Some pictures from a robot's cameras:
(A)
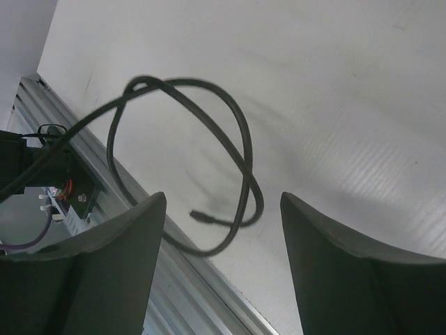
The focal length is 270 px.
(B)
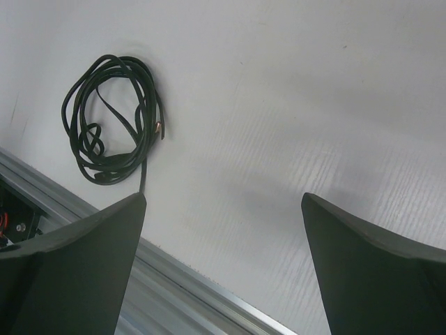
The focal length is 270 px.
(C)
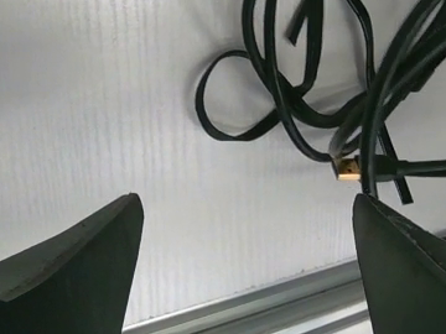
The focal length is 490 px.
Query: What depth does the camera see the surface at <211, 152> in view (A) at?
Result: About 300 mm.
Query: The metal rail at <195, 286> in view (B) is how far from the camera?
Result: It's roughly 293 mm from the lens.
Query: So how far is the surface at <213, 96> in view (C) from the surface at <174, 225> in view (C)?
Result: Best guess: 73 mm.
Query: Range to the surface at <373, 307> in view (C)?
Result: The surface at <373, 307> in view (C) sits about 124 mm away.
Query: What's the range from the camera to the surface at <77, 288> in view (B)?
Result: It's about 84 mm away.
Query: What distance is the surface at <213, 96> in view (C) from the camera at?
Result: The depth is 248 mm.
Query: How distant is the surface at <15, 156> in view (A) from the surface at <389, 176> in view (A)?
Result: approx 442 mm
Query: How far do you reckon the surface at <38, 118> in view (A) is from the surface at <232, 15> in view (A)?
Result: They're about 466 mm apart.
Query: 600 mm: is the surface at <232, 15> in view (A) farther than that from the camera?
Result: no
